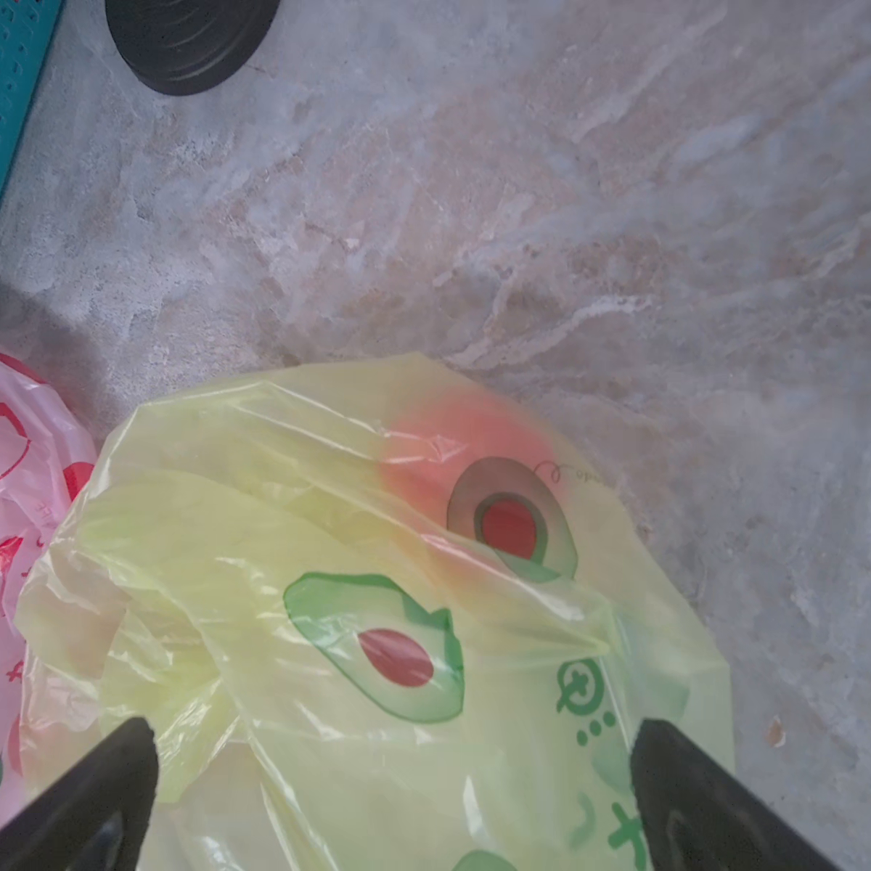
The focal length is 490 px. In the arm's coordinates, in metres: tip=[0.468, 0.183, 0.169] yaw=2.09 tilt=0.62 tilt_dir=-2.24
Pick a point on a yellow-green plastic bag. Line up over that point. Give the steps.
Yellow-green plastic bag: pixel (343, 573)
Going straight down, the gripper lands at: (433, 675)
Gap right in the image ~ -0.029 m
Gap up in the image ~ 0.024 m
Image right, in the arm's axes = (cos(yaw), sin(yaw)) = (cos(2.09), sin(2.09)) = (-0.496, 0.868)
Image up, in the arm's axes = (-sin(yaw), cos(yaw)) = (-0.868, -0.496)
Move = gap right * image right + gap up * image up = -0.029 * (-0.496, 0.868) + 0.024 * (-0.868, -0.496) = (-0.006, -0.037) m
Target = tip + move = (0.468, 0.183) + (-0.006, -0.037) = (0.462, 0.146) m
Distance to move = sqrt((-0.006)**2 + (-0.037)**2) = 0.037 m
Lined up before moving (within 0.02 m)? 0.037 >= 0.02, so no
